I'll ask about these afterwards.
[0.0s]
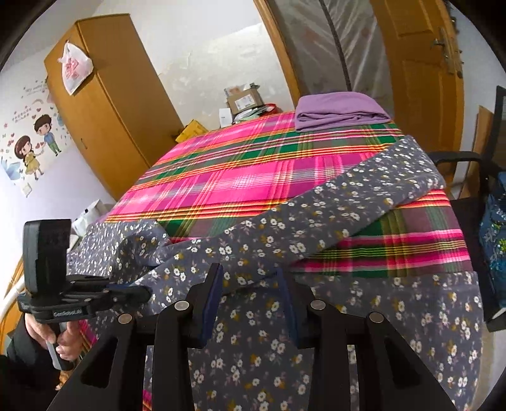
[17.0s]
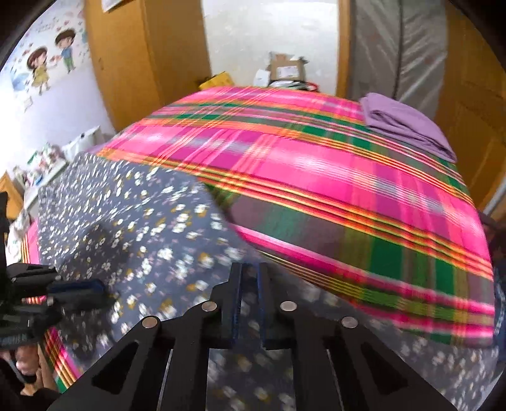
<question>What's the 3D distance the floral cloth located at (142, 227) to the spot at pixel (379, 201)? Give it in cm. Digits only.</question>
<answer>24.2</answer>
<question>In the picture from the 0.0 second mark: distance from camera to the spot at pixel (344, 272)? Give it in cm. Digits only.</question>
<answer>15.7</answer>
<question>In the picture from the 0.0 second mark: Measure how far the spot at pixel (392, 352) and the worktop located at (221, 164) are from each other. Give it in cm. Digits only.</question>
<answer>41.3</answer>
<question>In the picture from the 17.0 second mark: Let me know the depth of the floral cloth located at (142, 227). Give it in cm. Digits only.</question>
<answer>16.3</answer>
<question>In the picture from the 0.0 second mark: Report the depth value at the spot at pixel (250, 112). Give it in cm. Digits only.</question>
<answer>115.0</answer>
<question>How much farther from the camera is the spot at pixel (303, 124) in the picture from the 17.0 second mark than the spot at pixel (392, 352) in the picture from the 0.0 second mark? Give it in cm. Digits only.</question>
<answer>25.7</answer>
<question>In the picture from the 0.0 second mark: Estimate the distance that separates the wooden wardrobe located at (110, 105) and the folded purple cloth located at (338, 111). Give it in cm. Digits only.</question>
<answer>129.8</answer>
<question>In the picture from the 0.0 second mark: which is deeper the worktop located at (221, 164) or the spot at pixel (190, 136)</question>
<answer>spot at pixel (190, 136)</answer>
